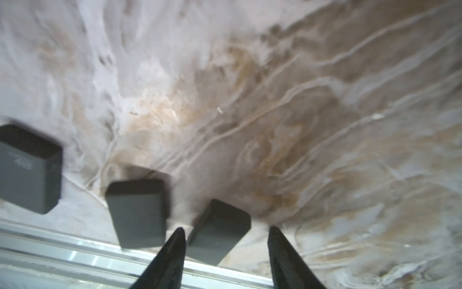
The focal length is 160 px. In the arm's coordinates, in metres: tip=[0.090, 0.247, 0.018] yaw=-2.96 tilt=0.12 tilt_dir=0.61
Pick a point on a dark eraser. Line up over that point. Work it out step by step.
Dark eraser: pixel (217, 232)
Going straight down, the gripper lands at: (228, 236)
Error right in the image: about -0.006 m
Error up in the image: about 0.007 m
Image right, in the arm's axes = (cos(yaw), sin(yaw)) = (cos(-2.96), sin(-2.96)) = (-0.984, -0.181)
Image up, in the arm's axes = (-sin(yaw), cos(yaw)) = (0.181, -0.984)
Move = error right * image right + error up * image up = -0.006 * (-0.984, -0.181) + 0.007 * (0.181, -0.984) = (0.007, -0.006) m
New position = tip + move = (0.090, 0.247) + (0.007, -0.006) = (0.097, 0.241) m
Distance to move = sqrt(0.007^2 + (-0.006)^2) = 0.009 m
Lined up before moving (within 0.02 m)? 0.009 < 0.02, so yes
